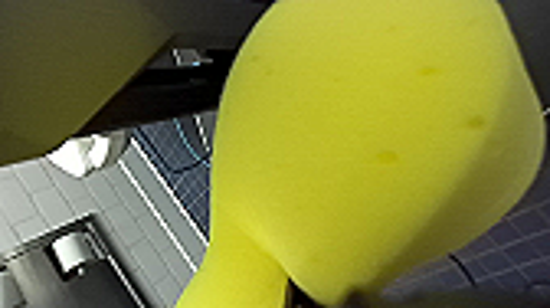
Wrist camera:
If I drew a straight line from the spot at pixel x=548, y=224 to the spot at pixel x=171, y=142, how long would it be, in cm? -> 106.8 cm.
Can you measure the spot at pixel x=171, y=283 to the spot at pixel x=145, y=191, in cm? -> 35.4 cm.
Camera-to-spot at pixel x=548, y=224 range, in cm? -> 57.7 cm.
How far does the camera sit from the spot at pixel x=60, y=96, in cm? -> 11.1 cm.
Checking: how far is the spot at pixel x=106, y=24 from my camera right now, in cm? -> 11.7 cm.
Along the optical axis, what's the offset from the spot at pixel x=54, y=21 to the spot at pixel x=171, y=283, in cm? -> 85.6 cm.
The spot at pixel x=60, y=96 is how far from the spot at pixel x=106, y=24, in cm? -> 3.5 cm.
